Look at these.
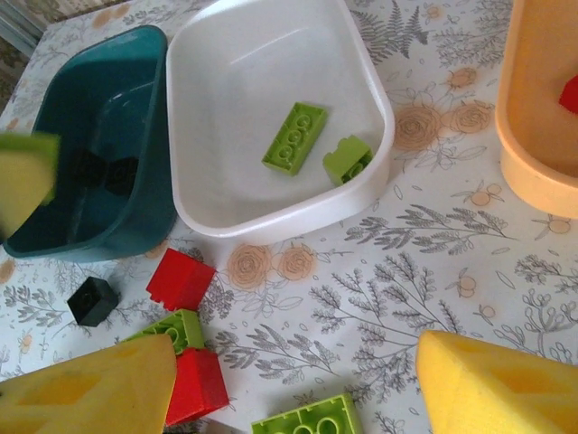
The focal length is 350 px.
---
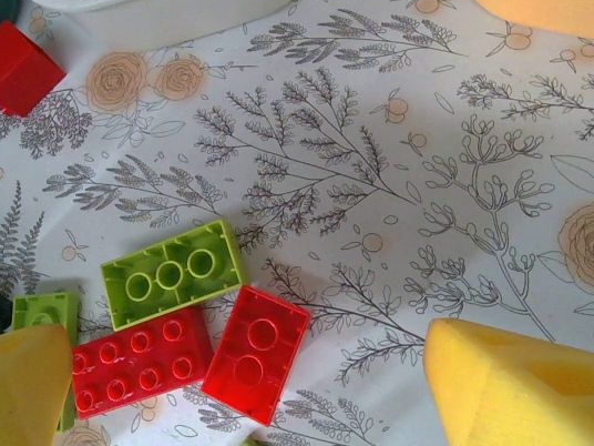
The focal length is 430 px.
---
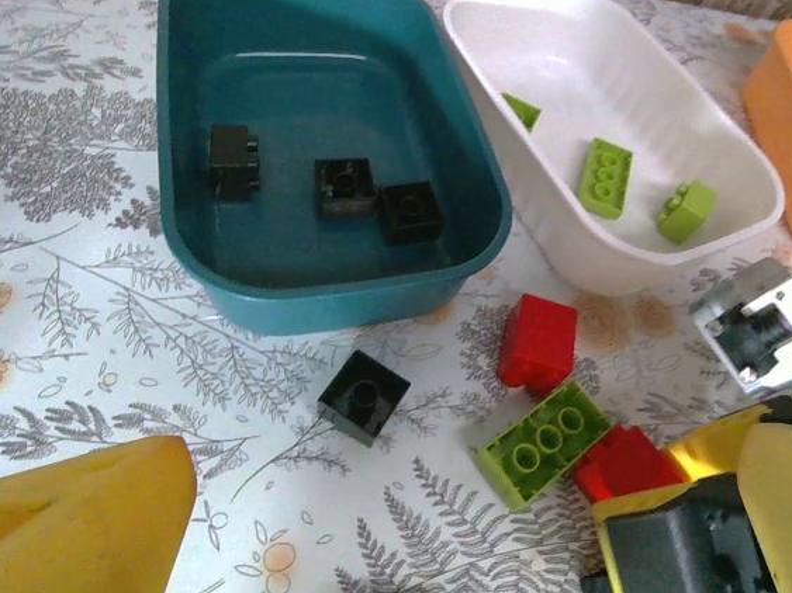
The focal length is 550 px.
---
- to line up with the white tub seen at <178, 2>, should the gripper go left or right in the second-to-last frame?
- left
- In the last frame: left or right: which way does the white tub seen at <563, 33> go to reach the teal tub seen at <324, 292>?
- left
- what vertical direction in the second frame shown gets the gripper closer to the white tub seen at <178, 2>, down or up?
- up
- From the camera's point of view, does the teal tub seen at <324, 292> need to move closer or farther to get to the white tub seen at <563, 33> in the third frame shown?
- farther
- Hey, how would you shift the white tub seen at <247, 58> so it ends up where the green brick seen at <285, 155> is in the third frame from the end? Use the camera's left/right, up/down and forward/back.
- 4.2 cm right, 11.7 cm down, 7.2 cm back
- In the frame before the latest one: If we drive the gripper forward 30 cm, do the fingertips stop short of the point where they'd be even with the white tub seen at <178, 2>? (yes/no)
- no
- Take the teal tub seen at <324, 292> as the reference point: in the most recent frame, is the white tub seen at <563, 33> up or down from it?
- up
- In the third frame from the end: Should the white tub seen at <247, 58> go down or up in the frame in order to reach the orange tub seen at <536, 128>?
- down
